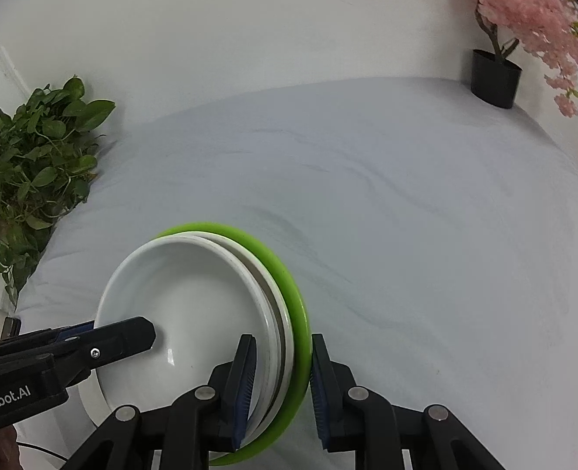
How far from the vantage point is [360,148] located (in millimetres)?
426

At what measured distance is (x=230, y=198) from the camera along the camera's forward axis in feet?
1.350

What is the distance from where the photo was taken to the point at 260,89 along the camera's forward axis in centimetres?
70.8

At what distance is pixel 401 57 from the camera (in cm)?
59.7

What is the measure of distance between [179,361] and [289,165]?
0.354 metres

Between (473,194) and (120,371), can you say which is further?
(473,194)

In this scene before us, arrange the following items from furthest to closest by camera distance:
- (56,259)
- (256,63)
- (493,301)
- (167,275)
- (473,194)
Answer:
(256,63)
(56,259)
(473,194)
(493,301)
(167,275)

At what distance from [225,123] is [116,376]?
23.80 inches

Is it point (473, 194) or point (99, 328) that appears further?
point (473, 194)

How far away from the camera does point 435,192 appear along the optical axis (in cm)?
32.9

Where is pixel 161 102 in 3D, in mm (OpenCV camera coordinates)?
(-403, -441, 716)

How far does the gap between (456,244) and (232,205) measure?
31.7 centimetres

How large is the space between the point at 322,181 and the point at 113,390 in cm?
36.1

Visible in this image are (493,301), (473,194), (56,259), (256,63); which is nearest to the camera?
(493,301)

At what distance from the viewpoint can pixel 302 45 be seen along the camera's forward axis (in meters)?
0.598

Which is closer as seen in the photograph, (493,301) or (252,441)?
(252,441)

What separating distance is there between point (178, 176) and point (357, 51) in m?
0.582

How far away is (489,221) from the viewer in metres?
0.279

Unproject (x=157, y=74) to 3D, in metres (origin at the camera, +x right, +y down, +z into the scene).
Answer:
(-0.392, -0.508, 0.637)

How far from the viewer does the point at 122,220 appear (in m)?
0.453

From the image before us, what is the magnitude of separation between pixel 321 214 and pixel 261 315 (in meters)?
0.252

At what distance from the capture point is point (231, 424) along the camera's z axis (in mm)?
62

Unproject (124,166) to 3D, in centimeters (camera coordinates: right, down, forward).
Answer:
(-44.6, -20.3, 61.8)
